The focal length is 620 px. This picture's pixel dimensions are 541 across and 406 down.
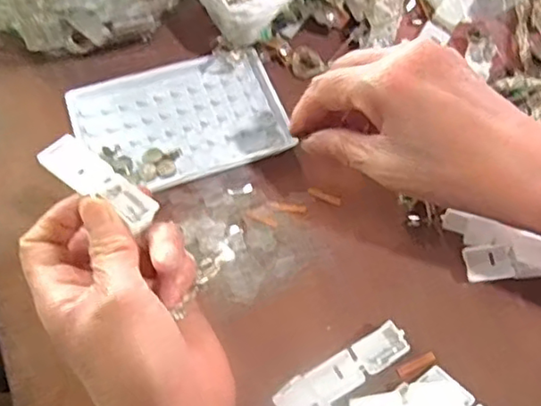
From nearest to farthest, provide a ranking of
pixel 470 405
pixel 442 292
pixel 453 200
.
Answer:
pixel 453 200
pixel 470 405
pixel 442 292

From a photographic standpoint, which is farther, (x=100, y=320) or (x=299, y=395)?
(x=299, y=395)

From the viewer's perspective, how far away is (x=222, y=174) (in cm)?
39.2

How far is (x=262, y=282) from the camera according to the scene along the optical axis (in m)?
0.353

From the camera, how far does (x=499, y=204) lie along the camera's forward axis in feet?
0.872

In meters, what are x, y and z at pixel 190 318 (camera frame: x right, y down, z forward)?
(-0.037, 0.054, 0.290)

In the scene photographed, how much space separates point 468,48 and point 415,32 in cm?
3.8

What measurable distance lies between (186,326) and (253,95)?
191 mm

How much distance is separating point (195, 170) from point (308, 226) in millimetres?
81

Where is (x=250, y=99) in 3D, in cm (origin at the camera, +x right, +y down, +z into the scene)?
(-1.3, -6.9, 42.2)

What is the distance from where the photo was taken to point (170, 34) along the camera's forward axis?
18.19 inches

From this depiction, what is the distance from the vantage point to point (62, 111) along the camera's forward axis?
1.377 feet

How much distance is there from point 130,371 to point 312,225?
0.523ft

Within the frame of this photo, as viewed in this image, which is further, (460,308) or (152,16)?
(152,16)

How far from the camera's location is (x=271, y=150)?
0.400 metres

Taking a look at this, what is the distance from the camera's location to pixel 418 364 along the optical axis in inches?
12.77

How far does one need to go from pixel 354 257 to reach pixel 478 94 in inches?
4.75

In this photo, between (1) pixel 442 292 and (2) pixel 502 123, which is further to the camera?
(1) pixel 442 292

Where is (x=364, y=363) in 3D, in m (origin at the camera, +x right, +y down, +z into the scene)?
(0.049, 0.084, 0.320)

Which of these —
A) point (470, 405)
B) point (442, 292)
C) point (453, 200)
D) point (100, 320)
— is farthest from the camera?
point (442, 292)

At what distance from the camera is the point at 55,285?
10.84 inches

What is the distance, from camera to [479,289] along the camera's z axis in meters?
0.341

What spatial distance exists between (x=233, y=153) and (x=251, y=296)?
9.8 centimetres
